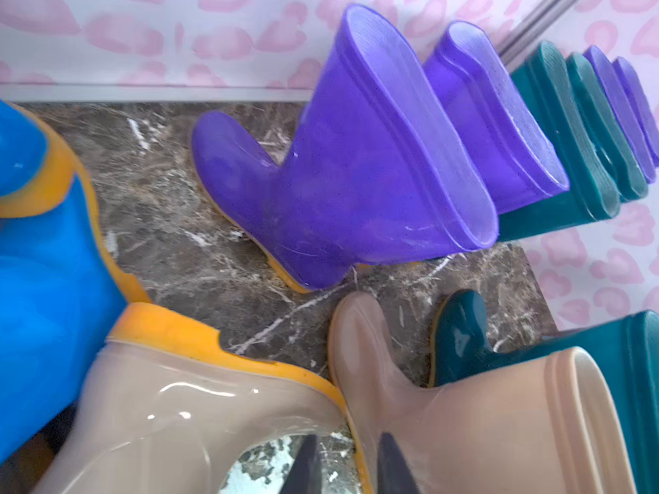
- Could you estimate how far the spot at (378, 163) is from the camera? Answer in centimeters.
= 23.9
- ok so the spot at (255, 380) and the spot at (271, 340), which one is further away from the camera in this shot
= spot at (271, 340)
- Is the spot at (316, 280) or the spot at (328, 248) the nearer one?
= spot at (328, 248)
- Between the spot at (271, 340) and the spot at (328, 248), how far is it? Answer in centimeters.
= 14.3
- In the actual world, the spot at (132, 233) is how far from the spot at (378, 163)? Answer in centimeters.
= 28.5
